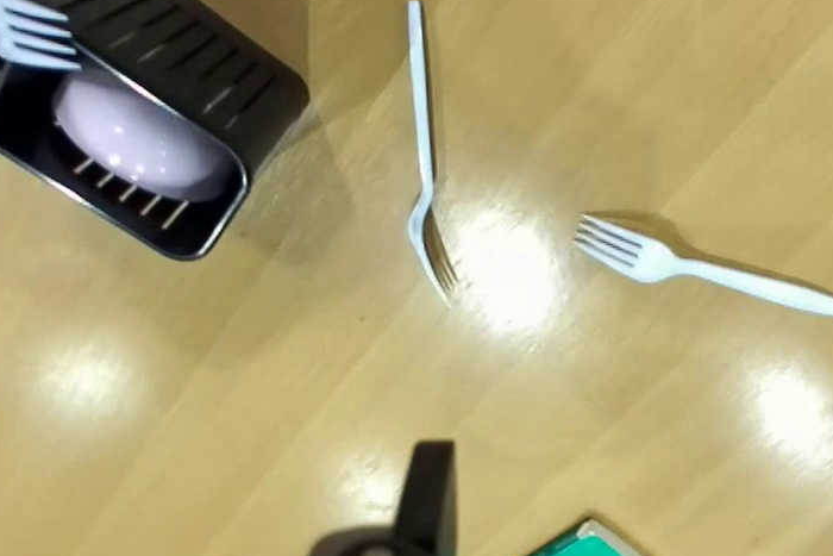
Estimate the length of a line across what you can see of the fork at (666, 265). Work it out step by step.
Physical size ≈ 14.3 cm
Endpoints: (576, 236), (815, 314)
Apparent size = √((815 - 576)² + (314 - 236)²) = 251 px
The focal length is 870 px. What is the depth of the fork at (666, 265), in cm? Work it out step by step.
Depth = focal length × physical size / apparent size = 870 × 14.3 / 251 = 49.6 cm
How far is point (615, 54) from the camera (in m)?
0.42
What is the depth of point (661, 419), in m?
0.54
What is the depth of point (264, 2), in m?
0.42
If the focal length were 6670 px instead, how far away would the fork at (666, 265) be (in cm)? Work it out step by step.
Depth = focal length × physical size / apparent size = 6670 × 14.3 / 251 = 380.0 cm
